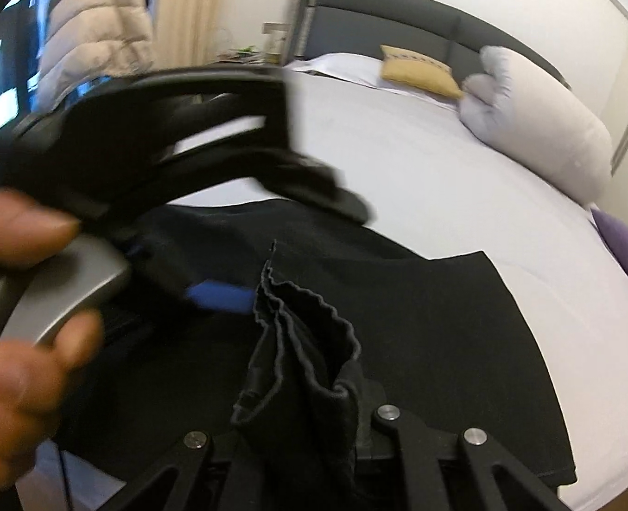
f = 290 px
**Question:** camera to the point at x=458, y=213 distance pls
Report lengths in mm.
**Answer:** 423 mm

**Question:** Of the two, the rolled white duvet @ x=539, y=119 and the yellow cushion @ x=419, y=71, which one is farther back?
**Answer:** the yellow cushion

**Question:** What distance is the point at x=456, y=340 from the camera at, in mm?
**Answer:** 191 mm

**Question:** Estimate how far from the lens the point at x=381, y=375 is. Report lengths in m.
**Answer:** 0.166 m

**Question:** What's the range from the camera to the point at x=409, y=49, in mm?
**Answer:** 1387 mm

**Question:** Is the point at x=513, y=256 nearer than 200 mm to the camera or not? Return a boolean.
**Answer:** false

